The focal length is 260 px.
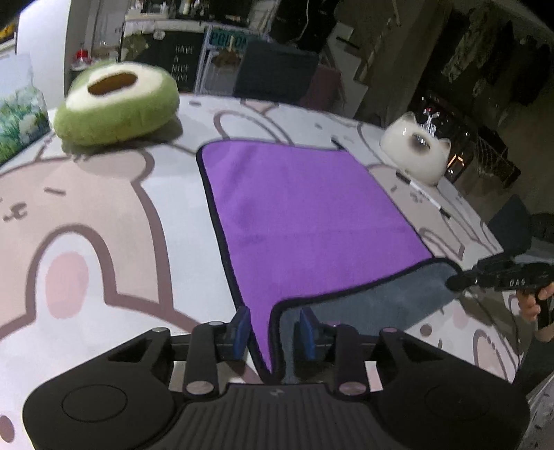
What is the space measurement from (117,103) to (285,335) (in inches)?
11.51

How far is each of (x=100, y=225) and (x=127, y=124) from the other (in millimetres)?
131

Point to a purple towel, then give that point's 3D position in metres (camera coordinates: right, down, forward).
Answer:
(305, 208), at (0.032, -0.051, 0.288)

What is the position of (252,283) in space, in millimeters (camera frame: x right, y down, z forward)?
(-19, 24, 204)

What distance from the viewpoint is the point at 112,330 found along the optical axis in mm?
149

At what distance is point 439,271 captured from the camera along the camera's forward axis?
0.926ft

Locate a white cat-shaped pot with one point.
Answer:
(416, 152)

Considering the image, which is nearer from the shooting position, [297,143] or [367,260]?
[367,260]

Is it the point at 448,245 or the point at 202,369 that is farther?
the point at 448,245

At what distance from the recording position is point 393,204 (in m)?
0.38

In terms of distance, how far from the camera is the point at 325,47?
5.110 feet

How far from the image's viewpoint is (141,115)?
23.8 centimetres

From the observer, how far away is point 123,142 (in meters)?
0.28

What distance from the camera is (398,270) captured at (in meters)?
0.28

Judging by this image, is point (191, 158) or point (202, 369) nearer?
point (202, 369)

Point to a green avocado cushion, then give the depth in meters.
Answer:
(118,104), 0.214 meters

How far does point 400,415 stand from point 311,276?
0.18 metres

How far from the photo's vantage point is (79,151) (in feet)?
0.79

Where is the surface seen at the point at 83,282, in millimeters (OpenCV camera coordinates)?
(-150, 23, 159)

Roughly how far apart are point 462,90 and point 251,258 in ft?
8.30
